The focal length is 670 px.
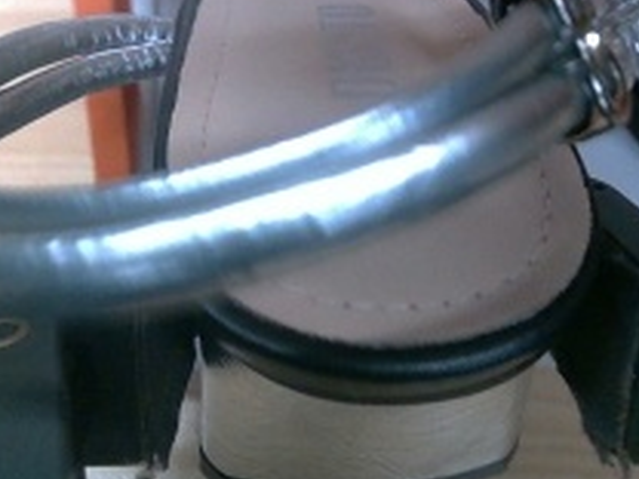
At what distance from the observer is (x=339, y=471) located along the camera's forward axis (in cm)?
8.7

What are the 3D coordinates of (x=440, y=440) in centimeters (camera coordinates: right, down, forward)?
(1.5, 2.5, 8.5)

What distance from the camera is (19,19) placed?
0.183 metres

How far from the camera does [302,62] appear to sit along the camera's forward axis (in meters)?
0.103

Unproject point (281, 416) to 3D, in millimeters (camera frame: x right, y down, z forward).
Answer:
(-5, 22, 84)

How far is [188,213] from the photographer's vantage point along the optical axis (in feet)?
0.235

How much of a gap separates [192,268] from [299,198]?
1.4 centimetres

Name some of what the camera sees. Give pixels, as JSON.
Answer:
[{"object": "looped silver strap", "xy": [130, 213]}]

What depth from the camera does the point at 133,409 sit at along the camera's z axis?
0.262 ft

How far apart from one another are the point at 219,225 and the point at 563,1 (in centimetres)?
5.4

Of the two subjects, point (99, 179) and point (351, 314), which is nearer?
point (351, 314)

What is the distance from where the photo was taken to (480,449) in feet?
0.288

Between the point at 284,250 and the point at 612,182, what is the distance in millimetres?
112

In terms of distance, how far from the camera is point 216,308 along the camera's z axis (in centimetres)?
7.6

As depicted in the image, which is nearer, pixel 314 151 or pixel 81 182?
pixel 314 151

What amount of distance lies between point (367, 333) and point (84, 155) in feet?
0.360

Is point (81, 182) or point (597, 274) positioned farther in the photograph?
point (81, 182)

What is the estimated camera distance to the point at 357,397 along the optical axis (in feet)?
0.243
